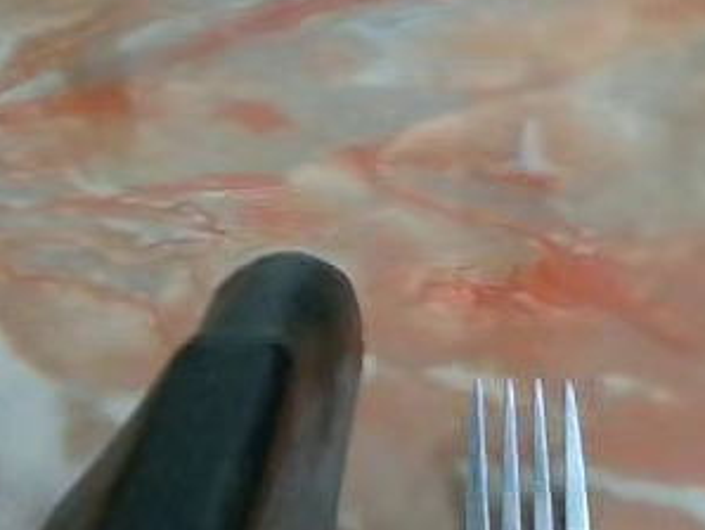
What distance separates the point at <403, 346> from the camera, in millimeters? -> 210 millimeters
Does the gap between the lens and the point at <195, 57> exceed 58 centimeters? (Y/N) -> N
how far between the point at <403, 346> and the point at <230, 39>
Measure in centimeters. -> 17.2 centimeters
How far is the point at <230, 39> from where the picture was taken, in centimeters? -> 34.1 centimeters
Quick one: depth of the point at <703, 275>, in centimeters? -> 22.3 centimeters
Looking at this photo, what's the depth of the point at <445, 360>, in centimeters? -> 20.5 centimeters
